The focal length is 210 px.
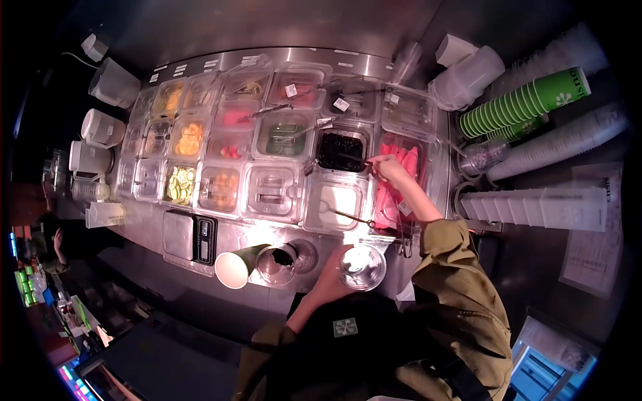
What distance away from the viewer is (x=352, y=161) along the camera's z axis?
24.15 inches

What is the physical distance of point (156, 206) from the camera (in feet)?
1.840

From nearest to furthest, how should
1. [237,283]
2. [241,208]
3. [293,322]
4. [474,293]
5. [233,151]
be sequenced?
[474,293], [293,322], [237,283], [241,208], [233,151]

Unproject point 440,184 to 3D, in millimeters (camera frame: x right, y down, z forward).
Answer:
(353, -53, 554)

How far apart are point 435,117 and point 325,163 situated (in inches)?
14.59

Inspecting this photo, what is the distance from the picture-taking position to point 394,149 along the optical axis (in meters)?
0.559

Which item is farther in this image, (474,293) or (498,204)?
(498,204)

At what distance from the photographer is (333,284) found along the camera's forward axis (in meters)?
0.409

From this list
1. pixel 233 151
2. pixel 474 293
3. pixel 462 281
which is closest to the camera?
pixel 474 293

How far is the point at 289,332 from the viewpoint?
36.1cm

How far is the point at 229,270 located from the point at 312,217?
0.287 meters

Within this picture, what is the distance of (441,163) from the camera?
21.93 inches

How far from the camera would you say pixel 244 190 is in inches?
21.47

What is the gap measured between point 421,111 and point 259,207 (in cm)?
55.0

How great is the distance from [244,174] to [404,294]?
23.55 inches

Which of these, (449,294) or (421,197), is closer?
(449,294)

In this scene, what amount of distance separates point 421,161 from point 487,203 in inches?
9.50

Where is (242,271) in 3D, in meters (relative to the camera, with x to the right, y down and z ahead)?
(-0.181, 0.155, 0.414)

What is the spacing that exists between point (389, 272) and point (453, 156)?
17.02 inches

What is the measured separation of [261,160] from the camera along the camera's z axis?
1.782 ft

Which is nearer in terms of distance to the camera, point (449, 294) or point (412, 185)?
point (449, 294)

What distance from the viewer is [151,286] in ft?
4.177

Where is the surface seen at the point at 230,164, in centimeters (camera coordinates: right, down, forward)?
(-28.0, -11.3, 57.0)
